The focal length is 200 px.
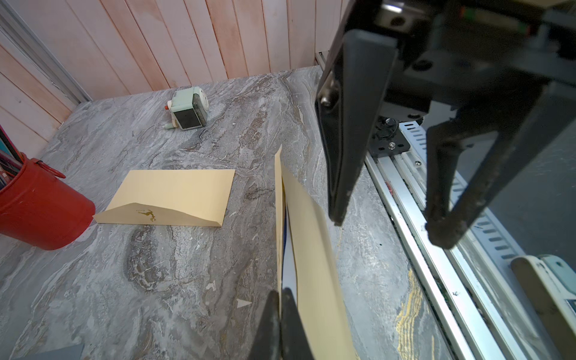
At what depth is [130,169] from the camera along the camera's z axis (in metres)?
0.405

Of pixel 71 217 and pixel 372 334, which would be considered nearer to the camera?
pixel 372 334

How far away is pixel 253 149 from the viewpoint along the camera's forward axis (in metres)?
0.403

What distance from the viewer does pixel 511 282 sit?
234 mm

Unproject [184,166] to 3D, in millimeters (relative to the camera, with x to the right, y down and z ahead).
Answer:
(-191, -32, 394)

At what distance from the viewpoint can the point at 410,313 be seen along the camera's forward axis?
0.229 metres

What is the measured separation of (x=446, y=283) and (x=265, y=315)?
0.878 feet

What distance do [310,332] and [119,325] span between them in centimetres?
27.9

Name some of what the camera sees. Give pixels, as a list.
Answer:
- envelope [312,237]

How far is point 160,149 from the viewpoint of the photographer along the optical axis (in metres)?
0.430

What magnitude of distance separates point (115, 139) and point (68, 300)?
0.325 metres

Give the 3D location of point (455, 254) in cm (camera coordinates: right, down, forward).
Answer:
(22.1, 8.4, 25.7)

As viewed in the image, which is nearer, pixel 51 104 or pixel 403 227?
pixel 403 227

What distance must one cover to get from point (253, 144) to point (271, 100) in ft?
0.468

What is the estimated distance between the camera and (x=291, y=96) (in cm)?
49.2

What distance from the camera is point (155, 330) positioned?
0.801 feet

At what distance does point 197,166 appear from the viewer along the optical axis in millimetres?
391
